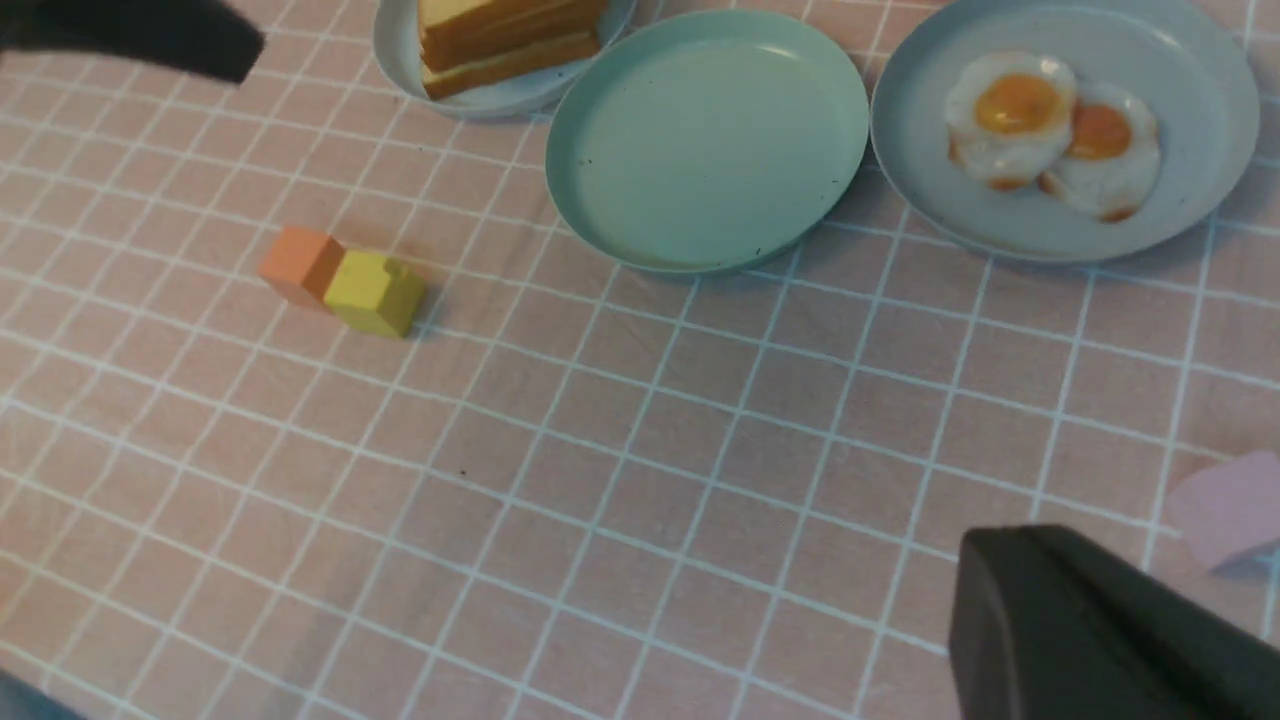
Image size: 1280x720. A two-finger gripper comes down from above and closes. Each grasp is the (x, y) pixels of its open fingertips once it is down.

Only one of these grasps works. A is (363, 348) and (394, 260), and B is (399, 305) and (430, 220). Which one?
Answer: A

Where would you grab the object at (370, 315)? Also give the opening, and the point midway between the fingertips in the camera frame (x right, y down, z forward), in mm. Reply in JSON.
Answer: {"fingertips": [[375, 351], [411, 261]], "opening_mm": 60, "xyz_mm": [-152, -41, 522]}

